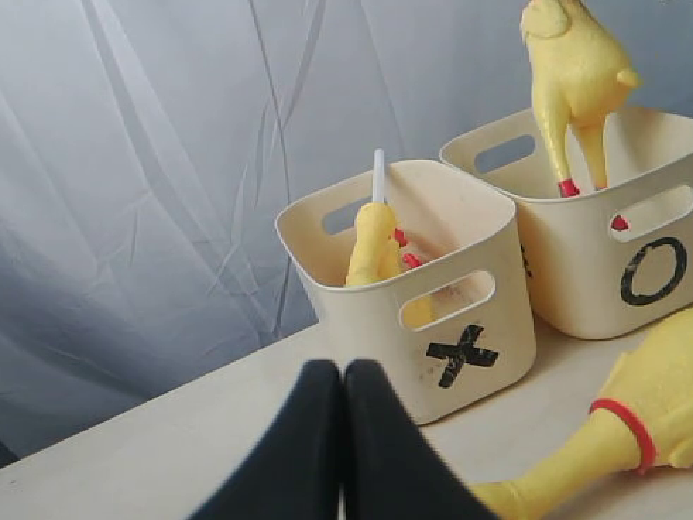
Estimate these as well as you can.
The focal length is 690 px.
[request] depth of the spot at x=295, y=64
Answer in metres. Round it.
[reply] 0.81 m
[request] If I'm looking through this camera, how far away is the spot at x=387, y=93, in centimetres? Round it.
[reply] 86 cm
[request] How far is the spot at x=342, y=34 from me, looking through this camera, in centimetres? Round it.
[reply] 82 cm
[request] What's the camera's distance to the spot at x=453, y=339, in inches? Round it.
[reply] 22 in
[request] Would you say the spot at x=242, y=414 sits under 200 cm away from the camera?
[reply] yes
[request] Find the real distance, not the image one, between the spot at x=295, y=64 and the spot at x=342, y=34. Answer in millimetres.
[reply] 66 mm
